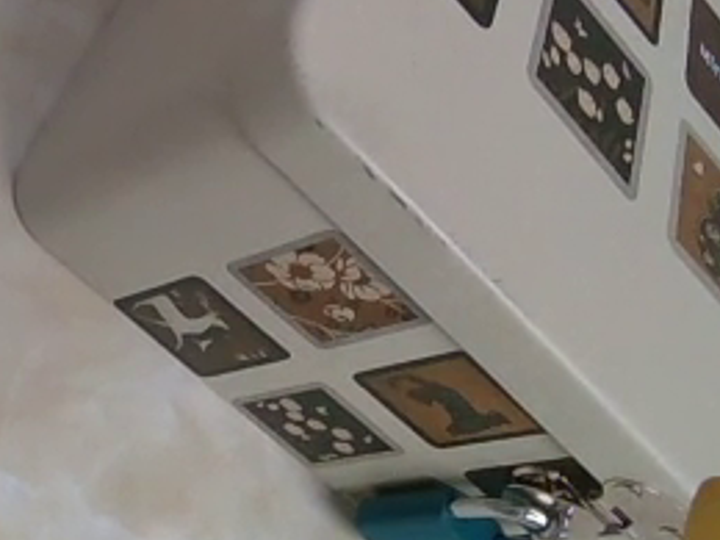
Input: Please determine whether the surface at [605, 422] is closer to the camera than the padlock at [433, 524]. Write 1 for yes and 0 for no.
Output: 1
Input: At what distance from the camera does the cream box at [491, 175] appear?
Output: about 19.7 cm
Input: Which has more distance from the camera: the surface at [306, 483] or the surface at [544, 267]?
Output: the surface at [306, 483]
